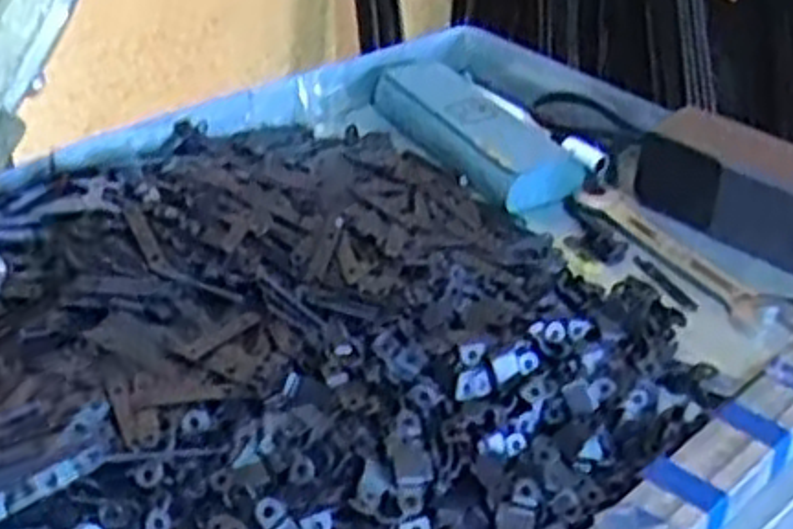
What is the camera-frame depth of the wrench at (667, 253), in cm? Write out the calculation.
Edges: (578, 194), (774, 325)
Real size parallel to the image plane ~ 13.6 cm
Size in the image = sqrt((774 - 578)**2 + (325 - 194)**2) = 236 px
Focal length ~ 1180 px
Depth = focal length * real size / size in the image = 1180 * 13.6 / 236 = 68.0 cm
